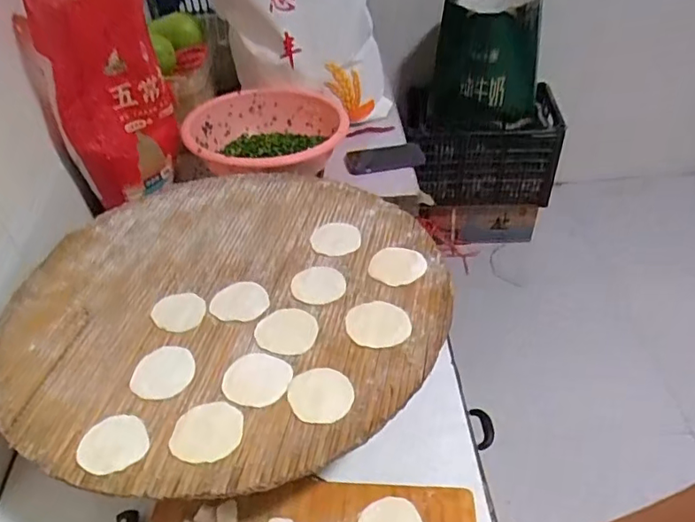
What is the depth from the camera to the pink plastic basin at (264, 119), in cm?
103.2
